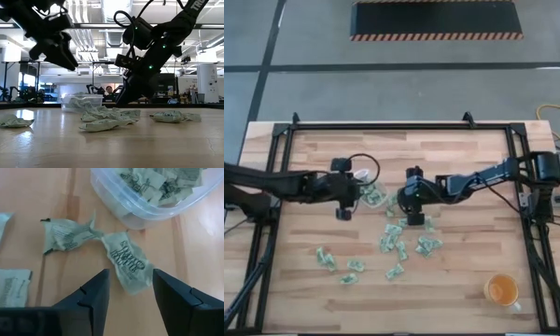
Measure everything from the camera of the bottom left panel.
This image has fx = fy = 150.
<question>What lateral and vertical jog brings the TCP onto the line toward the single packet @ (x=129, y=263) in m?</question>
<answer>left by 0.003, then up by 0.002</answer>
<question>Along the gripper's pointing direction, how far is the fingertip plane from the single packet @ (x=129, y=263) in m? Just the number.</question>
<answer>0.020</answer>
